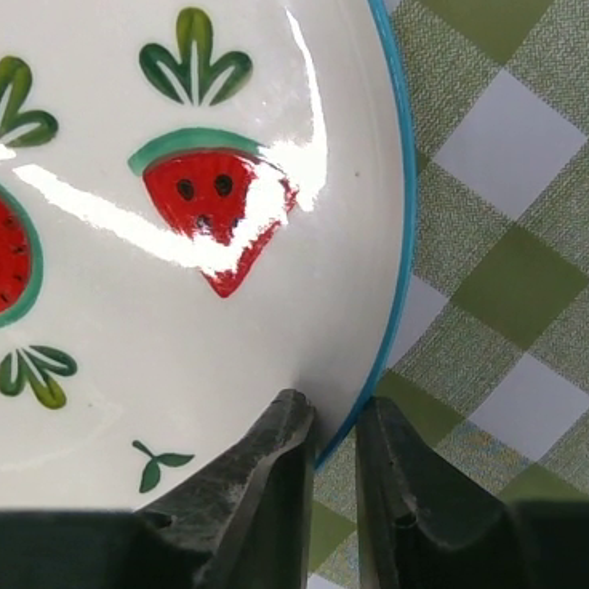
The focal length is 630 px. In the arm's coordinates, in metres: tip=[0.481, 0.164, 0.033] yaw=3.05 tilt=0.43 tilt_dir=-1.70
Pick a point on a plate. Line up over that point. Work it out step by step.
Plate: at (128, 165)
Where the gripper would land: (336, 396)
Offset right in the image ≈ -0.044 m
Offset up in the image ≈ 0.054 m
Image right, in the arm's axes = (cos(yaw), sin(yaw)) = (cos(3.05), sin(3.05)) = (-0.996, 0.091)
Image up, in the arm's axes = (-sin(yaw), cos(yaw)) = (-0.091, -0.996)
Move = offset right × image right + offset up × image up = -0.044 × (-0.996, 0.091) + 0.054 × (-0.091, -0.996) = (0.039, -0.058) m
New position = tip + move = (0.481, 0.164) + (0.039, -0.058) = (0.520, 0.106) m
Distance to move = √(0.039² + (-0.058)²) = 0.070 m
Already lined up (within 0.02 m)? 0.070 ≥ 0.02, so no
